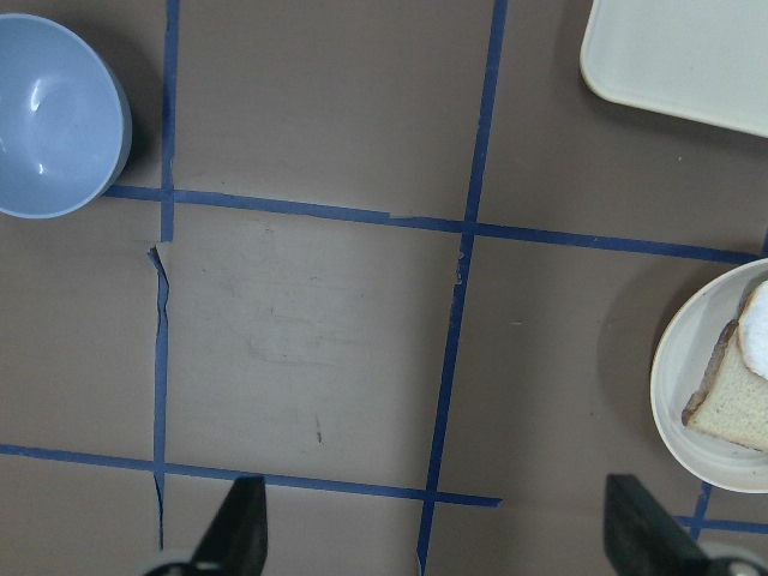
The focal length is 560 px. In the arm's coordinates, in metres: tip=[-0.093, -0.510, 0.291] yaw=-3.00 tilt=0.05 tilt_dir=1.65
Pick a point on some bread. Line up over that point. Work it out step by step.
Bread: at (726, 408)
Spot straight below the gripper: (405, 299)
Offset right in the image ≈ 0.260 m
Offset up in the image ≈ -0.095 m
Image right, in the arm's axes = (cos(yaw), sin(yaw)) = (cos(-3.00), sin(-3.00)) = (-0.990, -0.141)
Image up, in the arm's axes = (-sin(yaw), cos(yaw)) = (0.141, -0.990)
Move = offset right × image right + offset up × image up = 0.260 × (-0.990, -0.141) + (-0.095) × (0.141, -0.990) = (-0.271, 0.057) m
Target = tip + move = (-0.093, -0.510) + (-0.271, 0.057) = (-0.364, -0.453) m
Length of the move = √((-0.271)² + 0.057²) = 0.277 m
Lined up before the move (within 0.02 m)? 0.277 ≥ 0.02, so no
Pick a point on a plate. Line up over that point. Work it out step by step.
Plate: at (732, 467)
Spot straight below the gripper: (405, 299)
Offset right in the image ≈ 0.274 m
Offset up in the image ≈ -0.151 m
Image right, in the arm's axes = (cos(yaw), sin(yaw)) = (cos(-3.00), sin(-3.00)) = (-0.990, -0.141)
Image up, in the arm's axes = (-sin(yaw), cos(yaw)) = (0.141, -0.990)
Move = offset right × image right + offset up × image up = 0.274 × (-0.990, -0.141) + (-0.151) × (0.141, -0.990) = (-0.293, 0.111) m
Target = tip + move = (-0.093, -0.510) + (-0.293, 0.111) = (-0.386, -0.399) m
Length of the move = √((-0.293)² + 0.111²) = 0.313 m
Lined up before the move (within 0.02 m)? 0.313 ≥ 0.02, so no
